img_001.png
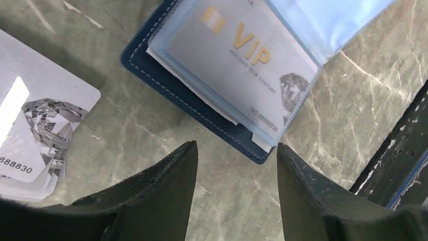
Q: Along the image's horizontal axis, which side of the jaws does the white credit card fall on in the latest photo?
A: Left
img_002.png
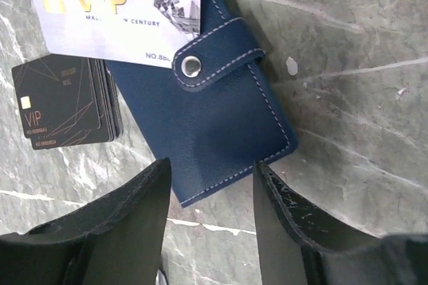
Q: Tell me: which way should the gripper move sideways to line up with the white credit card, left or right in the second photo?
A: Left
